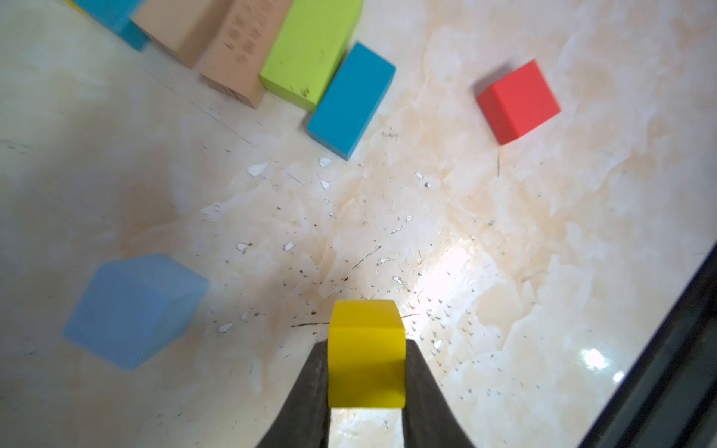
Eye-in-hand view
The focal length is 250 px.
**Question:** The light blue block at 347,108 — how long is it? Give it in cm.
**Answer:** approx. 5.1 centimetres

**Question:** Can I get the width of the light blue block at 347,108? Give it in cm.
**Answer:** approx. 2.5 centimetres

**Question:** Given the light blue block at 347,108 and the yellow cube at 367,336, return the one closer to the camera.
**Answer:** the yellow cube

